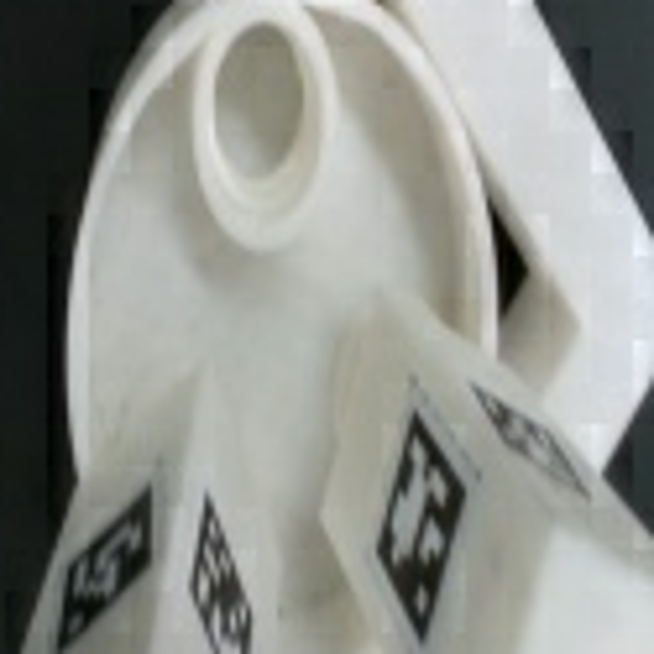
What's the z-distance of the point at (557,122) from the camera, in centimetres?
19.4 cm
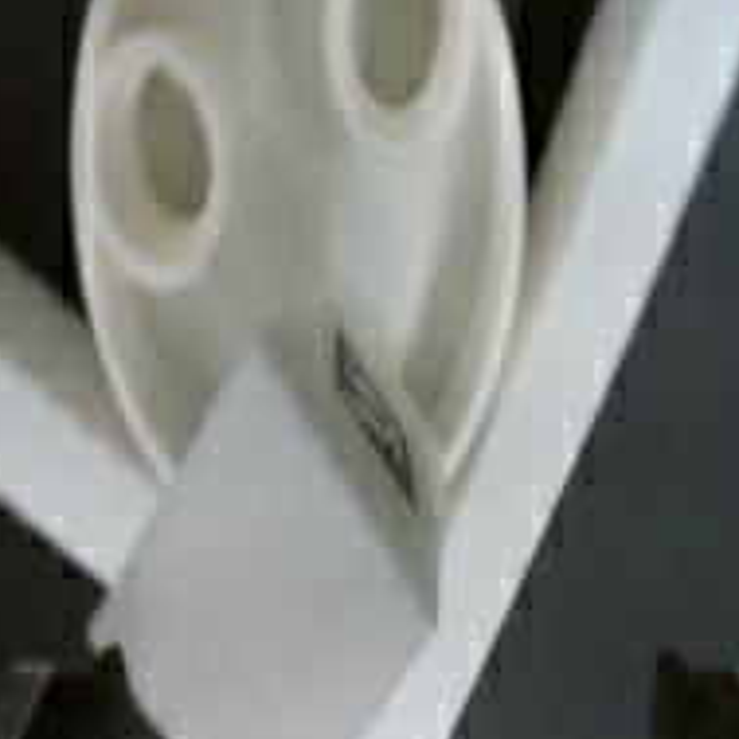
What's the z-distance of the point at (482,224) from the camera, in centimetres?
15.5 cm
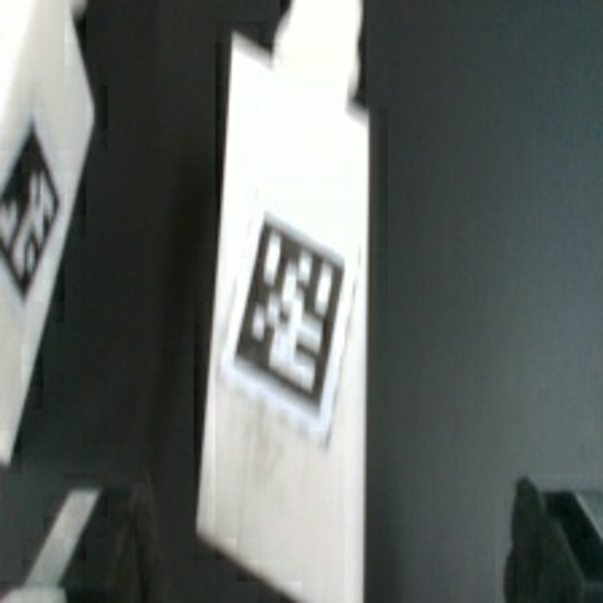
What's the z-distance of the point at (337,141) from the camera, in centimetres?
10.2 cm
